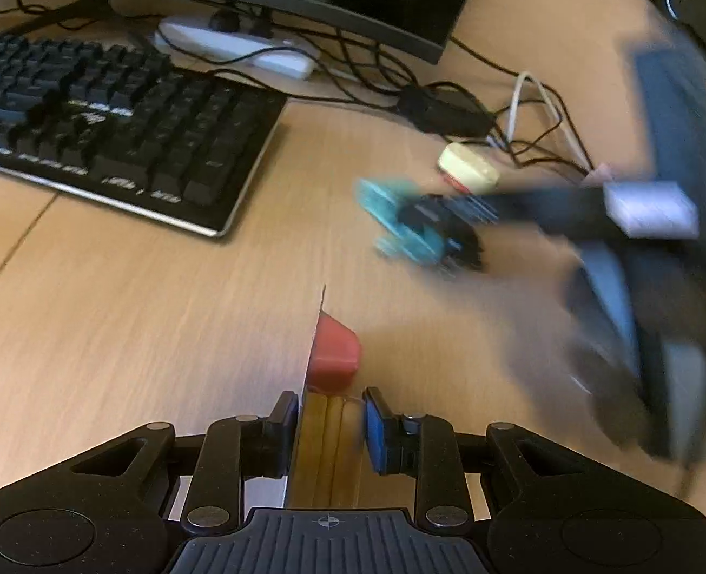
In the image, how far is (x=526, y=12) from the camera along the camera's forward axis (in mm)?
361

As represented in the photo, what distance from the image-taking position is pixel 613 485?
0.060 metres

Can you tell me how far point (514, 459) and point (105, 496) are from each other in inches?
3.19

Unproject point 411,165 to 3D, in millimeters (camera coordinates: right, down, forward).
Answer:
(53, -108, 349)

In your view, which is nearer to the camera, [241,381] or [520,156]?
[241,381]

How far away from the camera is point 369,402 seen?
0.405 feet

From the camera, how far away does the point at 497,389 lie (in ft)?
0.733

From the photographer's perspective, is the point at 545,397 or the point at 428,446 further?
the point at 545,397

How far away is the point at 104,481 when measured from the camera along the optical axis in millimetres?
59

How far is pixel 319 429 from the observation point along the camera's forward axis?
0.118 meters

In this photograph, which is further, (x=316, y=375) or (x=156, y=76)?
(x=156, y=76)

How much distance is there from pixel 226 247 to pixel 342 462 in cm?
14.0

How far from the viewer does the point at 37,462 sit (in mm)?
111

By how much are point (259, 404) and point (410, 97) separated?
360 millimetres

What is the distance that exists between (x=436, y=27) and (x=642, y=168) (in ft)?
1.424

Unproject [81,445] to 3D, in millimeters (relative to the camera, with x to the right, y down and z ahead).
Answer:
(-106, 62, 124)

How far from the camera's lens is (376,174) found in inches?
12.45

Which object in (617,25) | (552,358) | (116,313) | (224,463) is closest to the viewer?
(224,463)

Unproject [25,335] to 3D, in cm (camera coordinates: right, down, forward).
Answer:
(-14.7, 2.0, 13.8)

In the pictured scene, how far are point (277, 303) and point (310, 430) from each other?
0.319 feet

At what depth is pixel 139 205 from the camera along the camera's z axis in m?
0.190

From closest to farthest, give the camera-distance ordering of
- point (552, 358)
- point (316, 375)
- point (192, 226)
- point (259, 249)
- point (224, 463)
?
point (224, 463) → point (316, 375) → point (192, 226) → point (259, 249) → point (552, 358)

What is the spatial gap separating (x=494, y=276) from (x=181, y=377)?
22.7 cm
